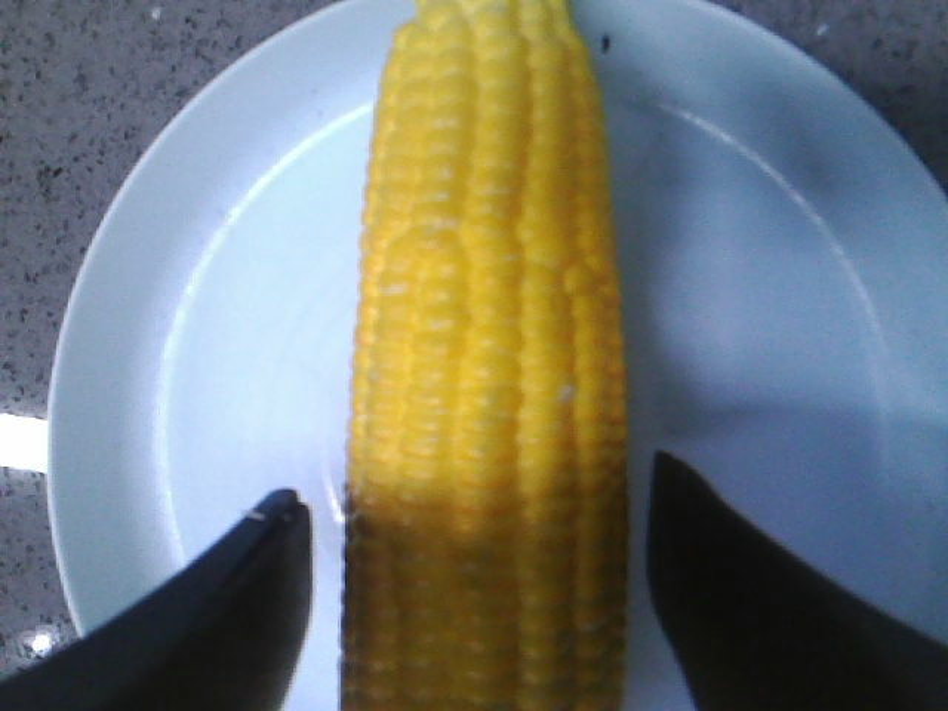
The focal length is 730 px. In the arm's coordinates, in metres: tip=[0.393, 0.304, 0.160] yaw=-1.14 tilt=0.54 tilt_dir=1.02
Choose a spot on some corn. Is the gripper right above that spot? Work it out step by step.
Corn: pixel (485, 529)
Spot straight below the gripper: (488, 538)
Error right in the picture ~ 0.004 m
Error up in the picture ~ 0.004 m
Picture right, in the arm's axes = (cos(yaw), sin(yaw)) = (cos(-1.14), sin(-1.14)) = (0.418, -0.909)
Picture up, in the arm's axes = (-sin(yaw), cos(yaw)) = (0.909, 0.418)
Move = error right * picture right + error up * picture up = 0.004 * (0.418, -0.909) + 0.004 * (0.909, 0.418) = (0.005, -0.002) m
New position = tip + move = (0.393, 0.304) + (0.005, -0.002) = (0.398, 0.302) m
Length of the move = sqrt(0.005**2 + (-0.002)**2) = 0.005 m
Lined up (within 0.02 m)? 0.005 < 0.02, so yes
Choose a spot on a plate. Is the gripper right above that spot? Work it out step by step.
Plate: pixel (785, 225)
Spot straight below the gripper: (488, 538)
Error right in the picture ~ 0.048 m
Error up in the picture ~ 0.052 m
Picture right, in the arm's axes = (cos(yaw), sin(yaw)) = (cos(-1.14), sin(-1.14)) = (0.418, -0.909)
Picture up, in the arm's axes = (-sin(yaw), cos(yaw)) = (0.909, 0.418)
Move = error right * picture right + error up * picture up = 0.048 * (0.418, -0.909) + 0.052 * (0.909, 0.418) = (0.067, -0.022) m
New position = tip + move = (0.393, 0.304) + (0.067, -0.022) = (0.460, 0.282) m
Length of the move = sqrt(0.067**2 + (-0.022)**2) = 0.071 m
Lined up (within 0.02 m)? 0.071 >= 0.02, so no
